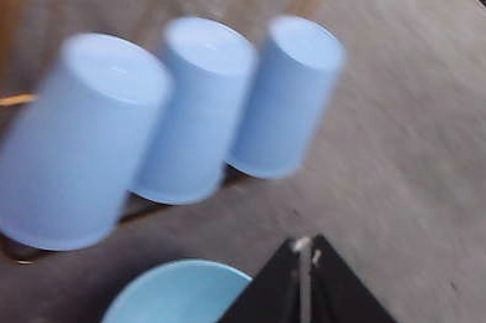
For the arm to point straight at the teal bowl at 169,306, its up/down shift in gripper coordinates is 16.7 cm down.
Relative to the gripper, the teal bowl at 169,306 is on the left.
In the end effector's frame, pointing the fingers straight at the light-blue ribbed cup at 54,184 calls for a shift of 13.6 cm left and 6.9 cm down.
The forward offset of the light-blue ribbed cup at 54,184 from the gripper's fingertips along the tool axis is 16.9 cm.
